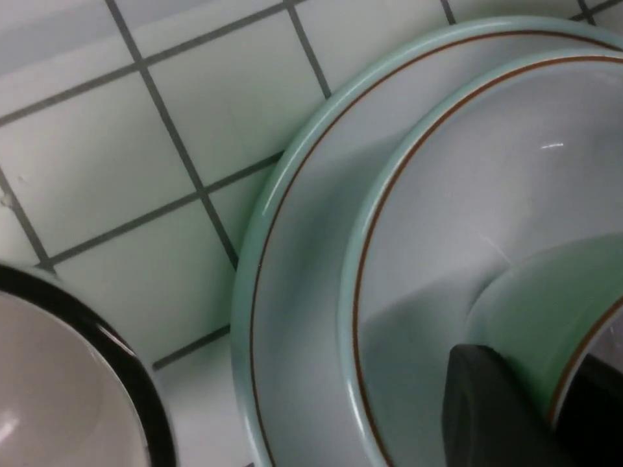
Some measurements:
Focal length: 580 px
Say whether the spot at pixel (x=509, y=364) sits closer to the lens than the spot at pixel (x=327, y=233) does.
Yes.

Could you check if the spot at pixel (x=336, y=146) is closer to the camera than 8cm?
No.

Let me check the distance from the spot at pixel (x=178, y=69) to the spot at pixel (x=57, y=157). [cm] Digits only.
4.0

In this picture, how far from the camera is the spot at pixel (x=32, y=122), in cm? Digits only.
15.3

What's the z-distance of the spot at pixel (x=57, y=157) from the camera, in cm? Digits only.
15.5

distance from the spot at pixel (x=509, y=364) to the spot at pixel (x=32, y=122), in cm? Digits only.
13.0

